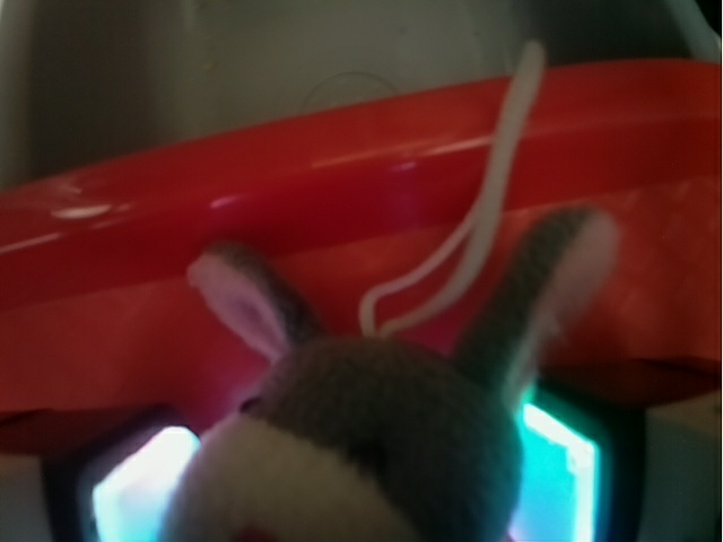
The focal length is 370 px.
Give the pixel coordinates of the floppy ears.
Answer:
[254,317]

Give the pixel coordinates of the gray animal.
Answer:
[362,452]

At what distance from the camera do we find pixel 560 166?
70 mm
